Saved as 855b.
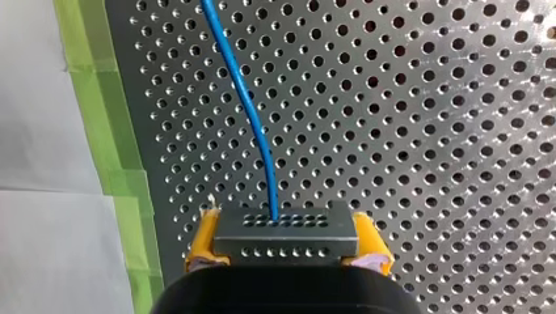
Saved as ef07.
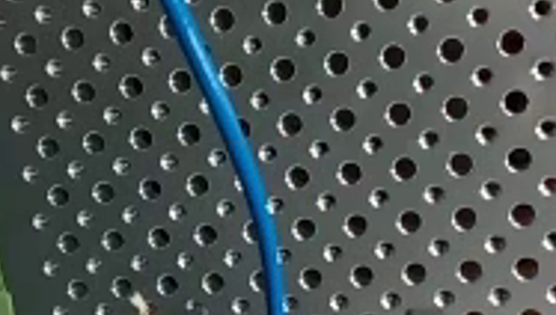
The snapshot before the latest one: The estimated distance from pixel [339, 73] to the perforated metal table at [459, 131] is ten centimetres.
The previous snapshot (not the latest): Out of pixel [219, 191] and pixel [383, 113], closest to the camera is pixel [383, 113].
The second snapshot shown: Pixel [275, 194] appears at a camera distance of thirty-four centimetres.
